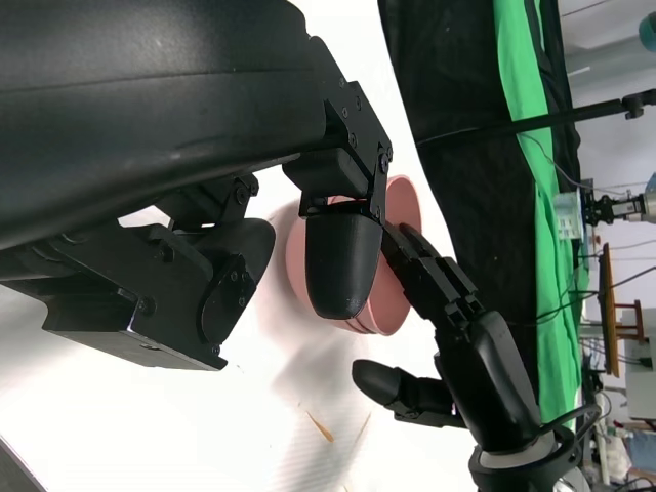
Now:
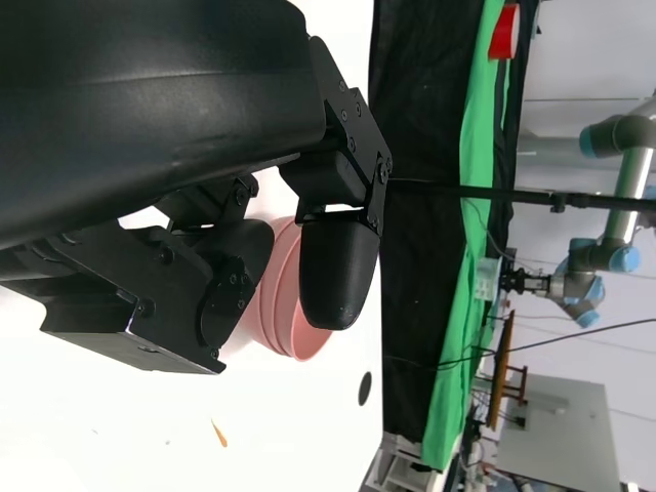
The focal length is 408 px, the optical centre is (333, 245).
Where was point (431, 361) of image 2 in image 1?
[527, 315]
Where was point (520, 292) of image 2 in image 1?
[609, 222]
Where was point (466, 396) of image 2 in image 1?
[576, 345]
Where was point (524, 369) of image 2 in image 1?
[636, 304]
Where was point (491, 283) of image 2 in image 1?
[574, 219]
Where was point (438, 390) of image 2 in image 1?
[542, 344]
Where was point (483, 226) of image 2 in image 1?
[549, 159]
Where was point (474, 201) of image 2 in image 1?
[532, 134]
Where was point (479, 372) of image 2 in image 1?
[583, 318]
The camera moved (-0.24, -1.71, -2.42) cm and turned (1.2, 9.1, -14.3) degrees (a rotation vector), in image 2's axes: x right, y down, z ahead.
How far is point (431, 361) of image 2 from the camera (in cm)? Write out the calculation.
Match in image 1: (527, 315)
Lens distortion: small
Corrected for the turn = (527, 315) rotated by (-1.2, -9.1, 14.3) degrees = (431, 355)
Shift in y = 355 - 361 = -6 px, too small to triangulate
Depth ~ 103.5 cm
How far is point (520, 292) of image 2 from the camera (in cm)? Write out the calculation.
Match in image 1: (609, 222)
Lens distortion: small
Corrected for the turn = (609, 222) rotated by (-1.2, -9.1, 14.3) degrees = (520, 287)
Shift in y = 287 - 292 = -5 px, too small to triangulate
Depth ~ 134.3 cm
